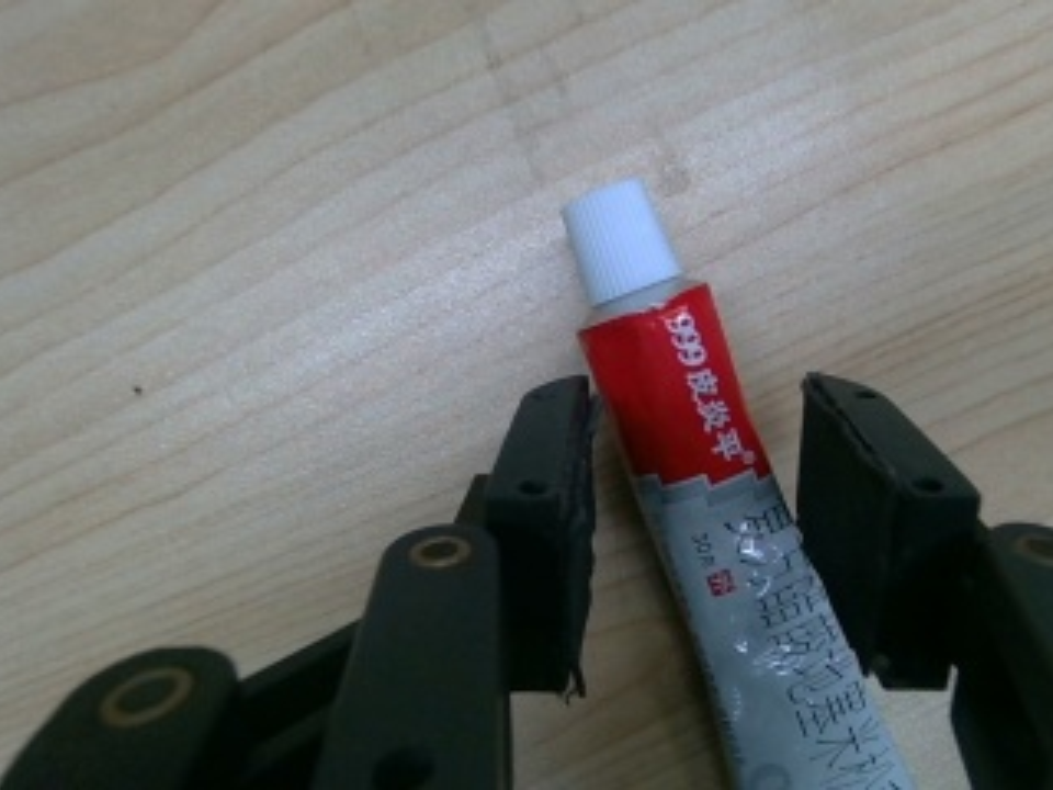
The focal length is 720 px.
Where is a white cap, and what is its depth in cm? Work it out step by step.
Pixel: (620, 238)
Edges: (576, 255), (659, 224)
Size in the image = sqrt((659 - 576)^2 + (255 - 224)^2) = 89 px
Real size ≈ 1.3 cm
Depth = focal length * real size / size in the image = 720 * 1.3 / 89 = 10.5 cm
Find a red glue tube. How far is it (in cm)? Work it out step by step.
Pixel: (807, 742)
Edges: (652, 529), (774, 479)
Size in the image = sqrt((774 - 652)^2 + (529 - 479)^2) = 132 px
Real size ≈ 1.7 cm
Depth = focal length * real size / size in the image = 720 * 1.7 / 132 = 9.3 cm
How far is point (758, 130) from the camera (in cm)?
12.0
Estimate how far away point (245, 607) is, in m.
0.122
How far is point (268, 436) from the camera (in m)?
0.120
